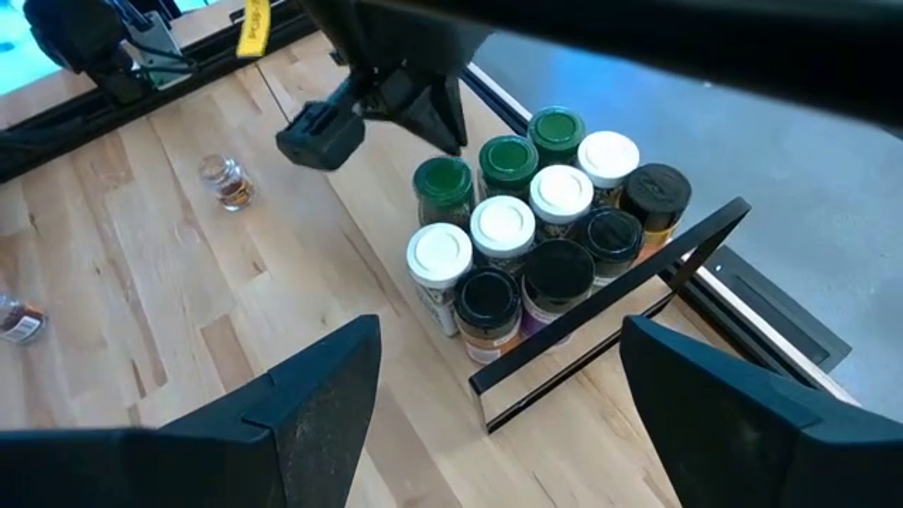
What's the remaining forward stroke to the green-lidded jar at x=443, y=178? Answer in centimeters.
Still 24.0cm.
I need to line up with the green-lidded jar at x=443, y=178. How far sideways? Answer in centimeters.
My estimate is 2.3cm left.
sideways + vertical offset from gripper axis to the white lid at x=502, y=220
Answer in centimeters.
The gripper should go 1.9cm right and 3.3cm down.
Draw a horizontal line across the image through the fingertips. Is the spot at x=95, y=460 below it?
Yes.
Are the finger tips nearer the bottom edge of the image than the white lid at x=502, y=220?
Yes.
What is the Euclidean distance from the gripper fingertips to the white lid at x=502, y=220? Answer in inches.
approx 8.4in
